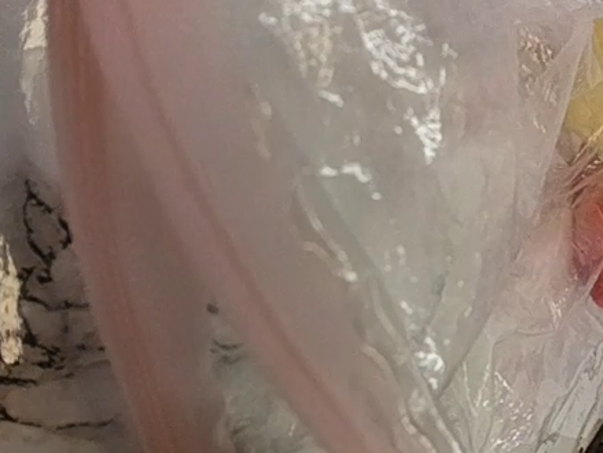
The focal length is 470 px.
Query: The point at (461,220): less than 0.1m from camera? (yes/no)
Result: No.
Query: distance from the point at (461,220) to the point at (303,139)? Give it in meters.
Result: 0.078m.
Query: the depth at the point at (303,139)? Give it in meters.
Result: 0.105m.
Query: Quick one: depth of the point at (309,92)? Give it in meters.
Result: 0.106m.
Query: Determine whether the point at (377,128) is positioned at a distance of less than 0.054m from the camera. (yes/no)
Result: No.
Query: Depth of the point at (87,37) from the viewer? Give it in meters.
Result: 0.069m.
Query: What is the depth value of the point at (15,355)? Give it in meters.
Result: 0.062m.
